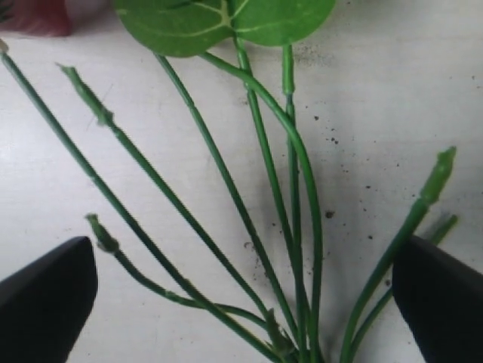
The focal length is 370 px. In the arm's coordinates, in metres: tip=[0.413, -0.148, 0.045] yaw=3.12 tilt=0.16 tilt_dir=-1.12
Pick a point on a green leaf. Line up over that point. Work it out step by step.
Green leaf: at (176, 28)
Going straight down, the gripper lands at: (252, 206)
Error right in the image ≈ -0.023 m
Error up in the image ≈ 0.074 m
Image right, in the arm's axes = (cos(yaw), sin(yaw)) = (cos(3.12), sin(3.12)) = (-1.000, 0.022)
Image up, in the arm's axes = (-sin(yaw), cos(yaw)) = (-0.022, -1.000)
Move = error right × image right + error up × image up = -0.023 × (-1.000, 0.022) + 0.074 × (-0.022, -1.000) = (0.021, -0.075) m
Goal = tip + move = (0.413, -0.148) + (0.021, -0.075) = (0.434, -0.223) m
Length of the move = √(0.021² + (-0.075)²) = 0.078 m
Lined up to begin with (within 0.02 m)? 0.078 ≥ 0.02, so no
